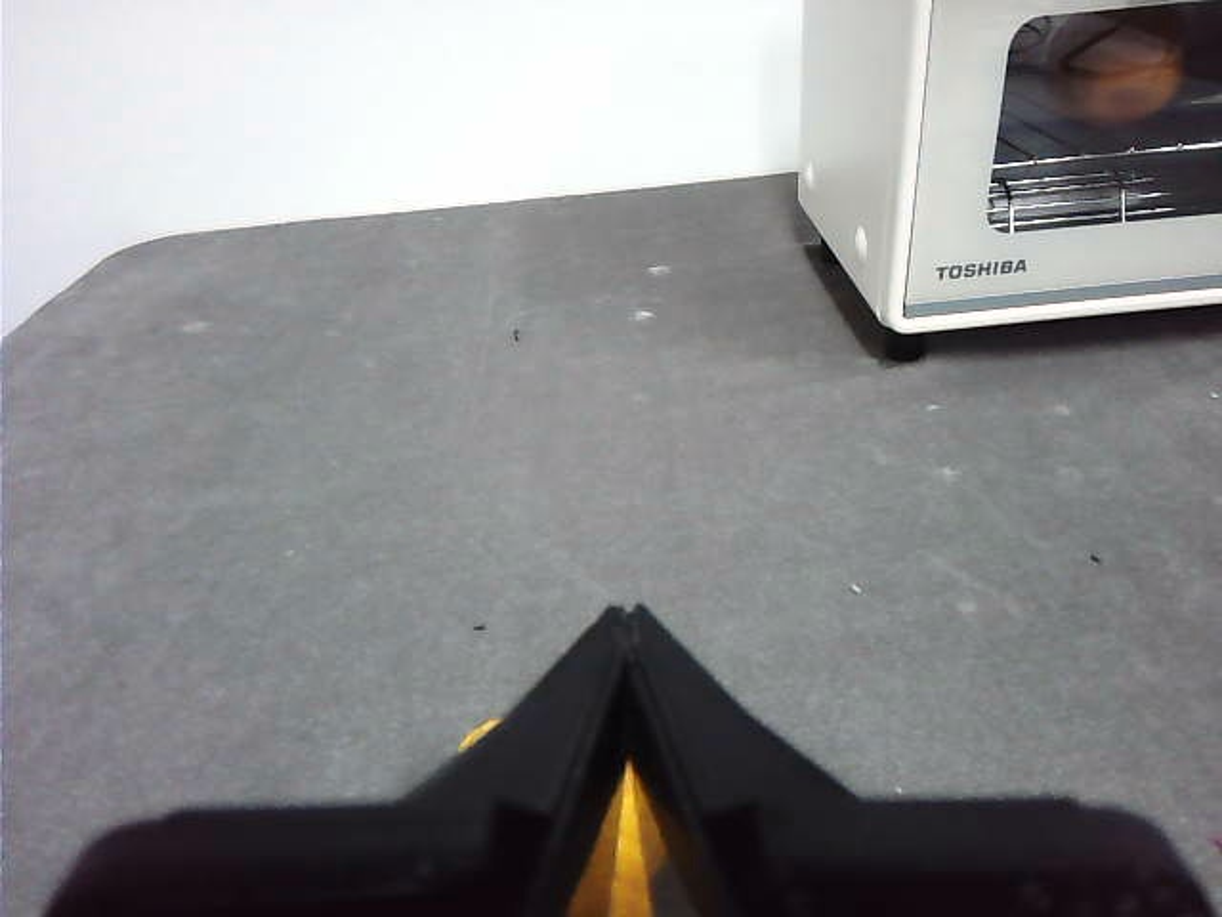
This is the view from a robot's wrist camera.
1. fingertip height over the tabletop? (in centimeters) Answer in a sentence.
The fingertips are 12.1 cm off the tabletop.
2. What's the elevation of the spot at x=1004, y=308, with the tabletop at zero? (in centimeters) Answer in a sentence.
Relative to the tabletop, the height of the spot at x=1004, y=308 is 3.3 cm.
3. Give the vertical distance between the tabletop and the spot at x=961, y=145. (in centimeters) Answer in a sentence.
Measured up from the tabletop, the spot at x=961, y=145 is at 11.1 cm.
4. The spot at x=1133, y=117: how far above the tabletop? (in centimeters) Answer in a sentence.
The spot at x=1133, y=117 is 11.5 cm above the tabletop.
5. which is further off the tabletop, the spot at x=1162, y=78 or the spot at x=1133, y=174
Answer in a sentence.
The one that's higher is the spot at x=1162, y=78.
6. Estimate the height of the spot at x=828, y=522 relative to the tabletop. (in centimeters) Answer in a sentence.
The spot at x=828, y=522 is 0.0 cm above the tabletop.
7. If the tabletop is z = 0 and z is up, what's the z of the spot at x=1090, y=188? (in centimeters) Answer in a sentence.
The spot at x=1090, y=188 is 8.6 cm above the tabletop.
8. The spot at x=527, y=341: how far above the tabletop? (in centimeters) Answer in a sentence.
Relative to the tabletop, the height of the spot at x=527, y=341 is 0.0 cm.
